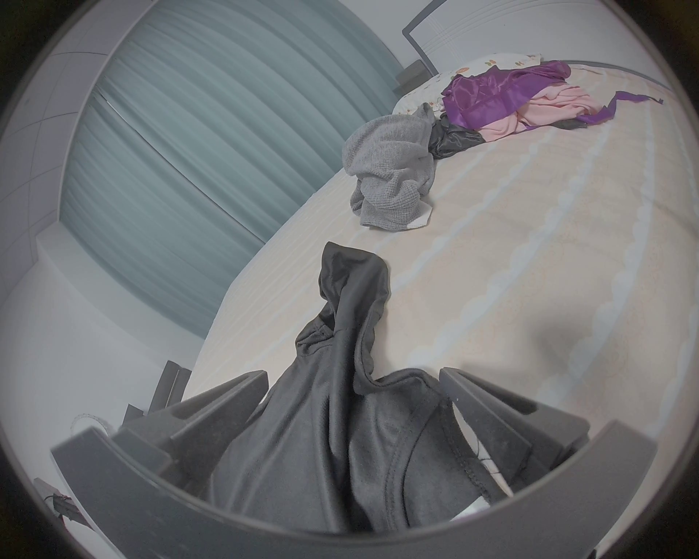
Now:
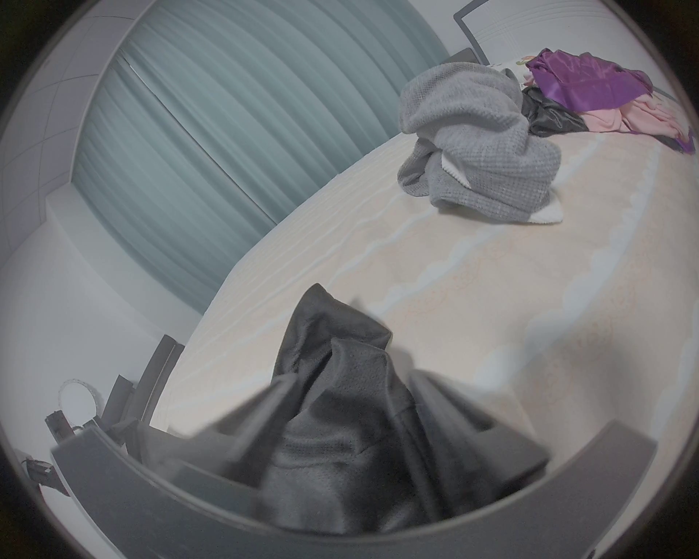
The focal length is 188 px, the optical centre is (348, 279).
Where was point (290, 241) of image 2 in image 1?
[281, 257]
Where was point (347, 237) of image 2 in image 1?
[321, 250]
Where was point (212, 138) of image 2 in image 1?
[196, 170]
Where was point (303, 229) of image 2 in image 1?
[290, 247]
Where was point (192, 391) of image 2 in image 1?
[217, 383]
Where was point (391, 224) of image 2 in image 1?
[345, 239]
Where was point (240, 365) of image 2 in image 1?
[258, 345]
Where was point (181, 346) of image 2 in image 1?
[186, 369]
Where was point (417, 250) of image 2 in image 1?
hidden
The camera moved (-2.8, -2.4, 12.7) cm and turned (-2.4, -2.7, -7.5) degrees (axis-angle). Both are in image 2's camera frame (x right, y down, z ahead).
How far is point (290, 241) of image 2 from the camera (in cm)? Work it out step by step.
Match in image 1: (281, 257)
Lens distortion: small
With the camera's turn undone = (281, 257) rotated by (2.4, 2.7, 7.5) degrees = (294, 241)
Disparity in x = 294 - 290 = 4 px, too small to triangulate
Estimated depth ~ 47.3 cm
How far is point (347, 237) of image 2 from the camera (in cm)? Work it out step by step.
Match in image 1: (321, 250)
Lens distortion: small
With the camera's turn undone = (321, 250) rotated by (2.4, 2.7, 7.5) degrees = (334, 239)
Disparity in x = 334 - 347 = -13 px
Pixels from centre = 334 - 348 = -14 px
Depth = (focal length * move right - pixels from centre * move ahead) / disparity = (188 * (-2.8) - (-14) * 12.7) / (-13) = (-526.4 - (-177.8)) / (-13) = -348.6 / (-13) = 26.8 cm
